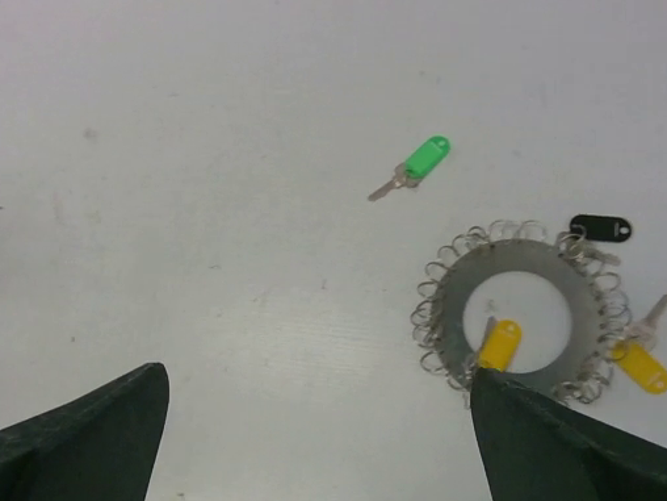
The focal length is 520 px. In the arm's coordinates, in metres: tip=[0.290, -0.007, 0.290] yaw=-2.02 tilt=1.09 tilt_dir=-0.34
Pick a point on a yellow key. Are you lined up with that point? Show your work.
Yellow key: pixel (634, 360)
Spot straight below the gripper: (393, 408)
Offset right in the picture ≈ 0.187 m
Offset up in the picture ≈ 0.036 m
Picture right, in the arm's axes = (cos(yaw), sin(yaw)) = (cos(-2.02), sin(-2.02)) = (-0.434, -0.901)
Picture up, in the arm's axes = (-sin(yaw), cos(yaw)) = (0.901, -0.434)
Move = offset right × picture right + offset up × picture up = 0.187 × (-0.434, -0.901) + 0.036 × (0.901, -0.434) = (-0.049, -0.184) m
New position = tip + move = (0.290, -0.007) + (-0.049, -0.184) = (0.241, -0.191) m
Distance to move = √((-0.049)² + (-0.184)²) = 0.190 m
Lined up (within 0.02 m)? 0.190 ≥ 0.02, so no
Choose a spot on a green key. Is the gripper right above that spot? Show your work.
Green key: pixel (435, 147)
Spot straight below the gripper: (393, 408)
Offset right in the picture ≈ 0.042 m
Offset up in the picture ≈ 0.230 m
Picture right, in the arm's axes = (cos(yaw), sin(yaw)) = (cos(-2.02), sin(-2.02)) = (-0.434, -0.901)
Picture up, in the arm's axes = (-sin(yaw), cos(yaw)) = (0.901, -0.434)
Move = offset right × picture right + offset up × picture up = 0.042 × (-0.434, -0.901) + 0.230 × (0.901, -0.434) = (0.189, -0.138) m
New position = tip + move = (0.290, -0.007) + (0.189, -0.138) = (0.479, -0.145) m
Distance to move = √(0.189² + (-0.138)²) = 0.234 m
Lined up (within 0.02 m)? 0.234 ≥ 0.02, so no
